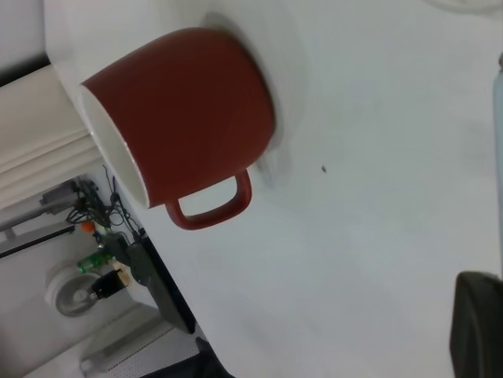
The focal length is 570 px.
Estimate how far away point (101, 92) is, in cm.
29.8
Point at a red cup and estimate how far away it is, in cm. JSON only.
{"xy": [179, 117], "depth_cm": 30.0}
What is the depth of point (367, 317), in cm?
37.0
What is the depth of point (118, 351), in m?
2.948
